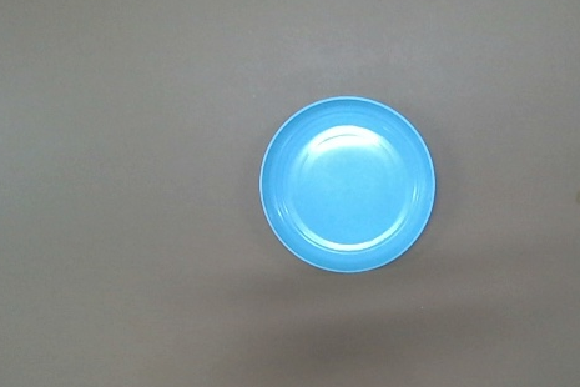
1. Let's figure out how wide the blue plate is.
0.197 m
